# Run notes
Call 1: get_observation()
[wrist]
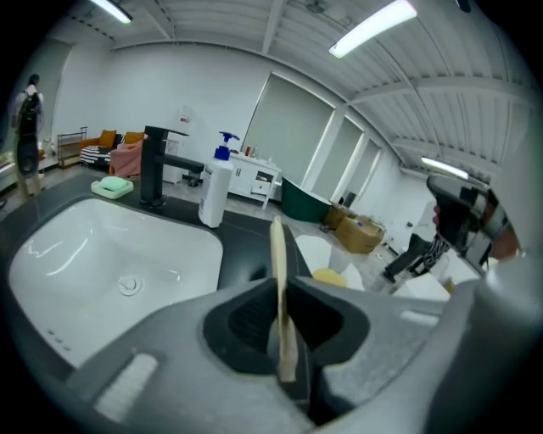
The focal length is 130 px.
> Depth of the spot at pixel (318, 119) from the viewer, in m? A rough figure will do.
2.2
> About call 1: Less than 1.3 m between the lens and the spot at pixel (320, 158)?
Nope.
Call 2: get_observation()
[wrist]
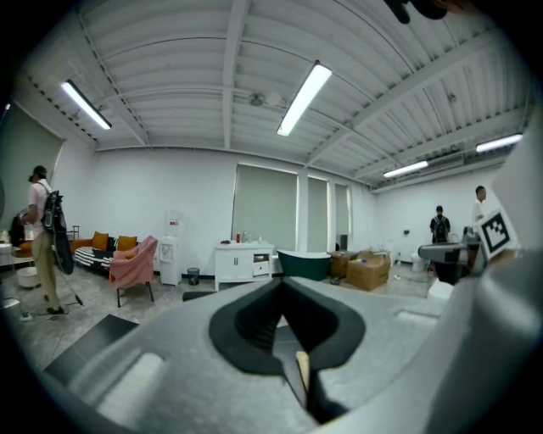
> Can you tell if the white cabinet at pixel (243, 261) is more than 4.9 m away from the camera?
Nope.
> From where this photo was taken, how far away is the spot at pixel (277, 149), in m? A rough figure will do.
2.7
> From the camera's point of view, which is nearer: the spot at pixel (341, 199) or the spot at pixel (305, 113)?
spot at pixel (305, 113)
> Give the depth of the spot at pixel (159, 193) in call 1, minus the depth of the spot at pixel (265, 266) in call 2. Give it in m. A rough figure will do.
-1.9
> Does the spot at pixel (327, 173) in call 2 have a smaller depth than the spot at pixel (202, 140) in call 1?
Nope.
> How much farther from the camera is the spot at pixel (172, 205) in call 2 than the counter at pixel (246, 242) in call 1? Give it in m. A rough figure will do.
1.8
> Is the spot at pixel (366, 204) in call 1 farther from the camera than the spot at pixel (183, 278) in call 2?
Yep.
